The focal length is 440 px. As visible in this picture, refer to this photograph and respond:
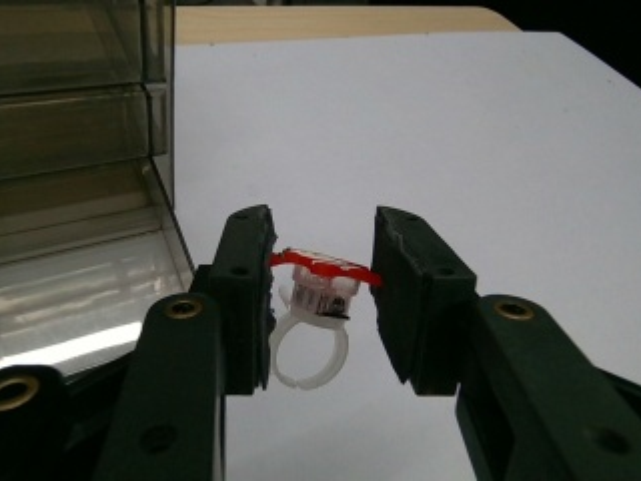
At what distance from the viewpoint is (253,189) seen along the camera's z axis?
0.736ft

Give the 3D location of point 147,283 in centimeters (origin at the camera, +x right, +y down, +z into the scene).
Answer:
(-7.3, 1.8, 17.7)

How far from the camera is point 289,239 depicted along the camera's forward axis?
211mm

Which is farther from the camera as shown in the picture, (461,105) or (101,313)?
(461,105)

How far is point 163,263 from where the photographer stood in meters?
0.185

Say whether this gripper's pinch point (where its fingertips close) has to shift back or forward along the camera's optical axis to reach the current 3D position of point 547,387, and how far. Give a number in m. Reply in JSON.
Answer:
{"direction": "back", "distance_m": 0.055}

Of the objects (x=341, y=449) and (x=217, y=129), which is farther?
(x=217, y=129)

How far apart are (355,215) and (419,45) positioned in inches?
8.80

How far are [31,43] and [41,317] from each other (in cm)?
9.7

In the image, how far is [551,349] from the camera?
6.5cm

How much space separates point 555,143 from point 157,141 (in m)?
0.294

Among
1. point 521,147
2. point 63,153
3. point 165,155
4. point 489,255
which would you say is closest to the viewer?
point 63,153

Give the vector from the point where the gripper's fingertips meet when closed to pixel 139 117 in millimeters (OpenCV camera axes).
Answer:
(-69, -52, 41)

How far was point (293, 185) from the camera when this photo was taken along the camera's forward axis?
234mm

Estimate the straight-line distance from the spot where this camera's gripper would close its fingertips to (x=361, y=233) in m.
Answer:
0.114

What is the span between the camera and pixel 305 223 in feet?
0.720

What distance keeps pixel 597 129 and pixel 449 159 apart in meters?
0.167

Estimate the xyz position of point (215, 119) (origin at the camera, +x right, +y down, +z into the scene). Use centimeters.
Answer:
(-6.2, -7.1, 25.0)

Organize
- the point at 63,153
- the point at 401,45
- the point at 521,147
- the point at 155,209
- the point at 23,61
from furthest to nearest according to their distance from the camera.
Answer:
the point at 401,45, the point at 521,147, the point at 155,209, the point at 63,153, the point at 23,61

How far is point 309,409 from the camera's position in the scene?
0.536 ft

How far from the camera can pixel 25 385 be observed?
0.056 meters

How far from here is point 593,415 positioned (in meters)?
0.053

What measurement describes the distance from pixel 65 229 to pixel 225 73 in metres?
0.153

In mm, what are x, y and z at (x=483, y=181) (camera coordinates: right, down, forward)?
(102, -37, 281)

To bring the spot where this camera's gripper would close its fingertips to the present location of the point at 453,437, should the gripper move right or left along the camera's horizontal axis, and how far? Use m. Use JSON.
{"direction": "right", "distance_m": 0.049}

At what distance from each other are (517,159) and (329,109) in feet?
0.441

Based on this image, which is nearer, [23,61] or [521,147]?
[23,61]
